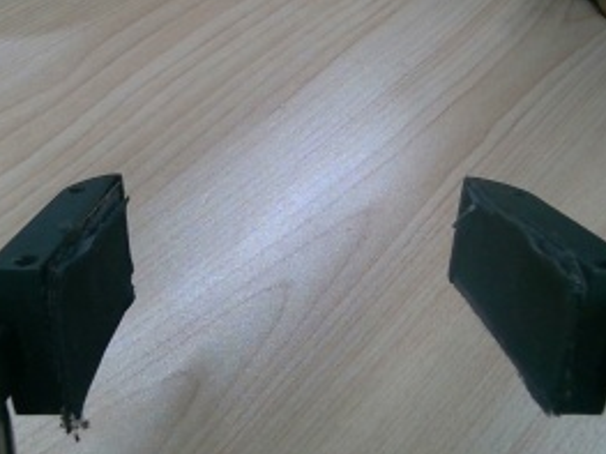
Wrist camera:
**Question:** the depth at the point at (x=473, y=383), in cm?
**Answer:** It's 15.7 centimeters away.

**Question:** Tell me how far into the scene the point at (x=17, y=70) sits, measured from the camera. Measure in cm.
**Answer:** 19.0 centimeters or so.

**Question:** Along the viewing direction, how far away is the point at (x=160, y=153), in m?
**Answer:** Close to 0.180 meters.

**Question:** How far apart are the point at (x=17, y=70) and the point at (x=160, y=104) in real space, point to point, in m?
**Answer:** Looks like 0.061 meters.

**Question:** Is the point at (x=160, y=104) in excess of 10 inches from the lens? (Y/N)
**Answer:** N

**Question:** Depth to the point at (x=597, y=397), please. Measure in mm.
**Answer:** It's about 81 millimeters away.

